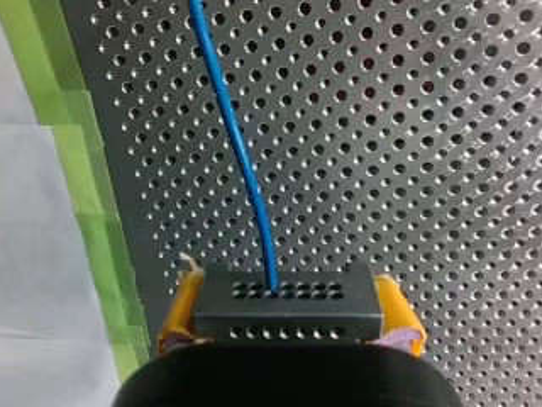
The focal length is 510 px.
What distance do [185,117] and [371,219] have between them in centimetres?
16.9

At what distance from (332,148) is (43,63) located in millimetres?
229

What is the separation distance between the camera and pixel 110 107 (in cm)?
40.3

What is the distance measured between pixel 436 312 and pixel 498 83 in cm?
20.1

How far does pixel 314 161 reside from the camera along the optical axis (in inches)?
15.61

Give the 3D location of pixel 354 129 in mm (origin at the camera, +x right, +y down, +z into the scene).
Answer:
(62, -55, 379)

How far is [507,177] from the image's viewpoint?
37.7 cm

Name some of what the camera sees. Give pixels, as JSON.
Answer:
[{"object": "blue cable", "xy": [236, 144]}, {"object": "black connector", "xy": [288, 302]}]

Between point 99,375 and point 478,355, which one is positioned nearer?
point 478,355

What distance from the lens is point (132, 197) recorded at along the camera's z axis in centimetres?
43.8

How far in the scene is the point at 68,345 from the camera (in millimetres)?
542

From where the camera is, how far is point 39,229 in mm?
477

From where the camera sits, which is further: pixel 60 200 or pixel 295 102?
pixel 60 200

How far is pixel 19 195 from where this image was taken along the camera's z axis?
462mm

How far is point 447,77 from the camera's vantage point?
35.2 centimetres

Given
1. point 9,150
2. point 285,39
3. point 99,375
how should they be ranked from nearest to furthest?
point 285,39
point 9,150
point 99,375

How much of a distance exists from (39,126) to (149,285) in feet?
0.554

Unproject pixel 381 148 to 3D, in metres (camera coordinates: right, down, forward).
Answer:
(0.083, -0.041, 0.383)
